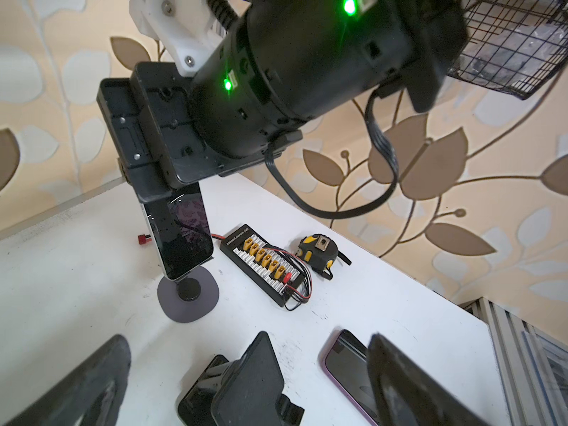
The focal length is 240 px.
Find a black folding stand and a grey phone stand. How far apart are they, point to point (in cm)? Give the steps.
Black folding stand: at (241, 387), depth ≈ 18.0 cm
Grey phone stand: at (194, 308), depth ≈ 32.7 cm
Gap across the image ≈ 7.1 cm
Depth gap = 32.7 − 18.0 = 14.7 cm
Distance = √(gap across the image² + depth gap²) = √(7.1² + 14.7²) = 16.3 cm
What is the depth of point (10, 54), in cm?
28.2
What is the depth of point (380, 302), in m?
0.411
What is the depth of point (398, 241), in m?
0.528
